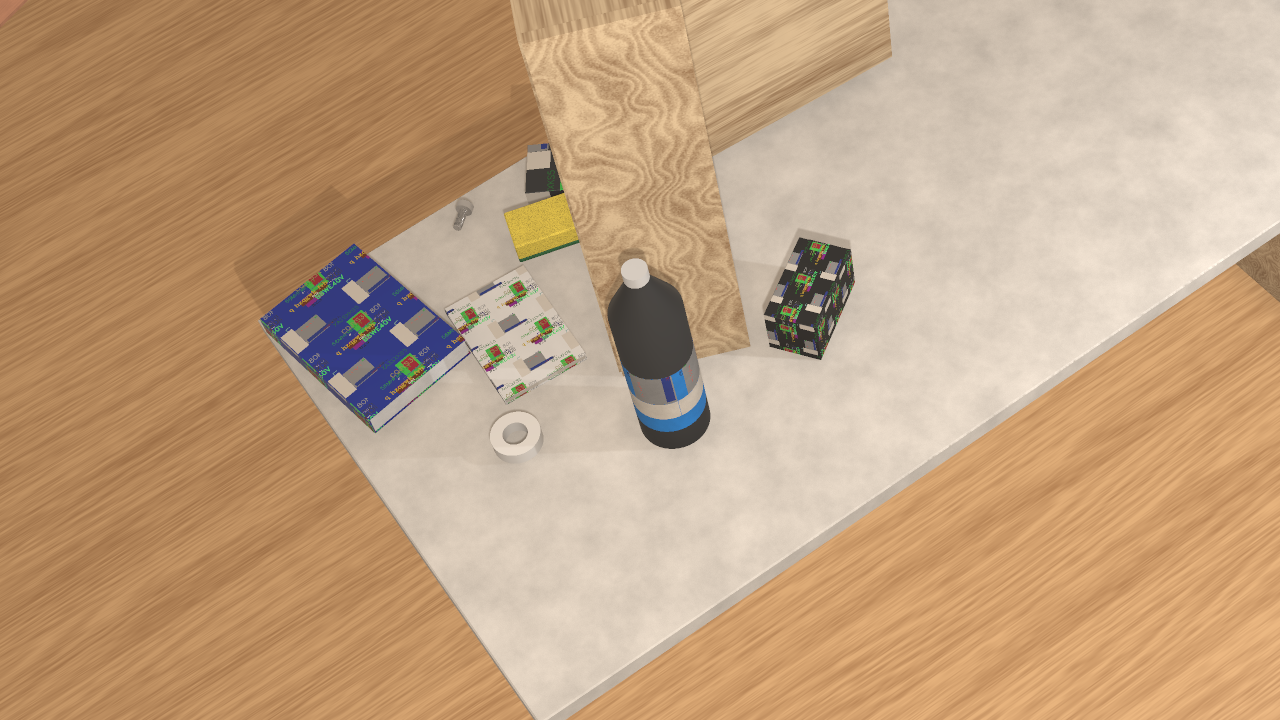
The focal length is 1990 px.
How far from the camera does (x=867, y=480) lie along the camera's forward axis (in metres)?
2.362

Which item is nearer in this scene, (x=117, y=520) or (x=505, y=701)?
(x=505, y=701)

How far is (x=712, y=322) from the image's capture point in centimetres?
244.0

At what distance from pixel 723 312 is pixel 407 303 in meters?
0.431

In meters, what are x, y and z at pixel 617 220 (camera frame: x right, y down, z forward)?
(-0.025, -0.157, 2.251)

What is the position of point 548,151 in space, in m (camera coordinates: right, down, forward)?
(-0.123, -0.281, 2.690)

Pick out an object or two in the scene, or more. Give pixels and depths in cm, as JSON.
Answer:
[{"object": "box", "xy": [809, 298], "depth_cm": 243.4}]

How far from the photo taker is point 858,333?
2.480 meters

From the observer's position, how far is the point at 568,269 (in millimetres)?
2609

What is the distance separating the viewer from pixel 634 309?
7.290 feet

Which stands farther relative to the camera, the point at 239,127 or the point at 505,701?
the point at 239,127

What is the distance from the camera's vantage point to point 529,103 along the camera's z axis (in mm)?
3618

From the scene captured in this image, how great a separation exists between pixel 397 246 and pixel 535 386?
315 mm

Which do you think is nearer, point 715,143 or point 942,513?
point 715,143

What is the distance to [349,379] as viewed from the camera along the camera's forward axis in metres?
2.528

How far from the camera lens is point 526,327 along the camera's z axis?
2.554 metres

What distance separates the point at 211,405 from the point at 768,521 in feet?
4.372

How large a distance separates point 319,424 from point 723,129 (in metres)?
1.003
